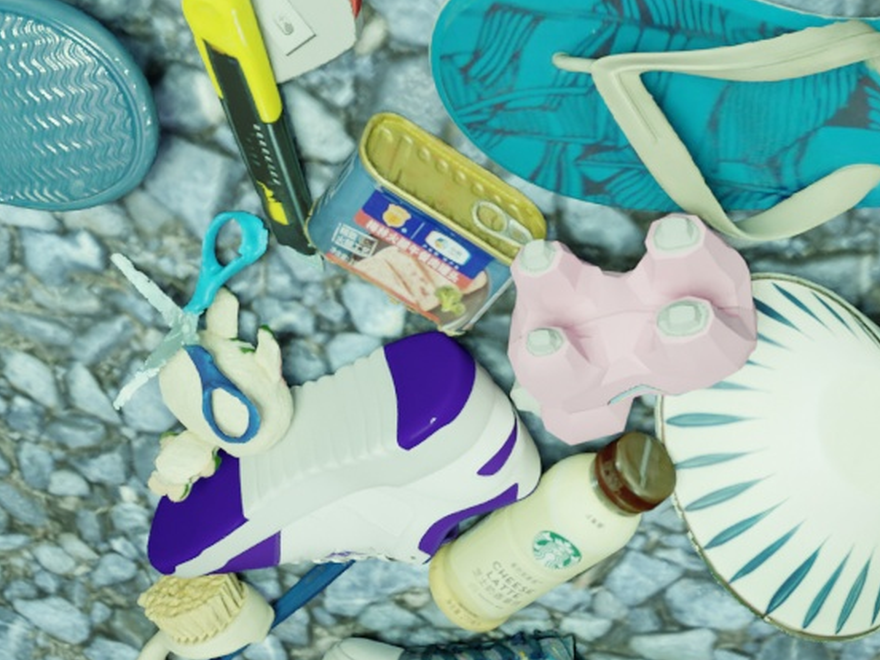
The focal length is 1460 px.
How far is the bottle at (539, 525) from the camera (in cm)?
79.4
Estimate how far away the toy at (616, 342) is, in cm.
67.4
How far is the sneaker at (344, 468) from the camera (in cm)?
80.3
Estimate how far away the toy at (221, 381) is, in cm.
77.4
